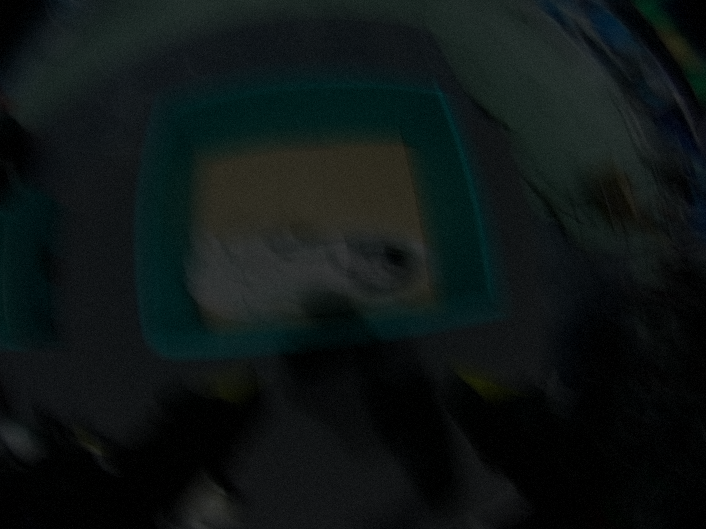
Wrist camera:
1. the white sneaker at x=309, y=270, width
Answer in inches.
2.9 in.
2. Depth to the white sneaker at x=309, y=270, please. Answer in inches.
10.3 in.
